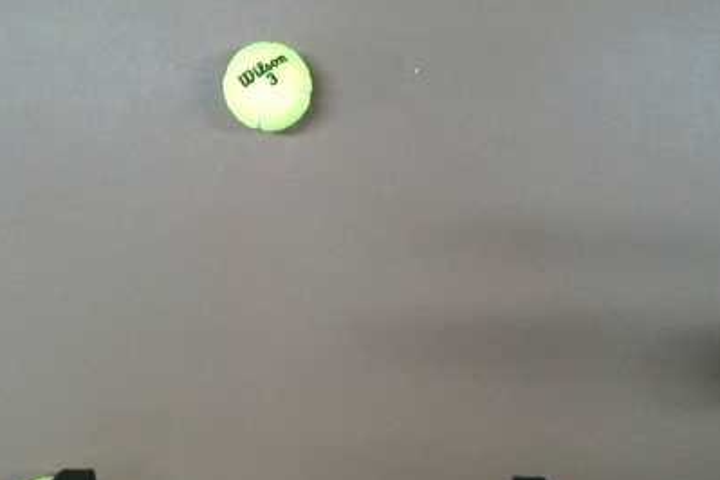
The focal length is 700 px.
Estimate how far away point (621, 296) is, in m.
0.620
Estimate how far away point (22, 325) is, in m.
0.615
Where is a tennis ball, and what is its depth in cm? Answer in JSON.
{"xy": [267, 76], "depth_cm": 52.2}
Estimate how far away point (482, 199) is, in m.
0.603
